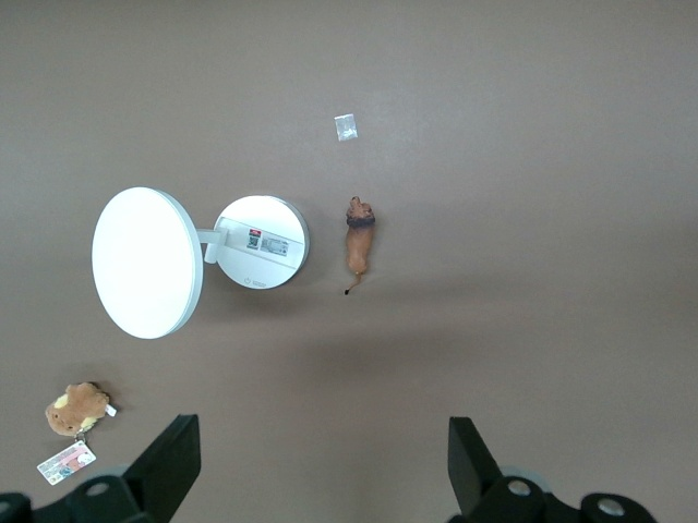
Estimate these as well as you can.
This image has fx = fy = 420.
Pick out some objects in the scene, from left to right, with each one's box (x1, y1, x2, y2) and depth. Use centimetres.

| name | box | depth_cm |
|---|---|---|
| brown plush keychain | [46, 382, 110, 437] | 58.3 |
| white round lamp | [92, 187, 310, 339] | 31.9 |
| brown animal figurine | [345, 196, 375, 295] | 47.8 |

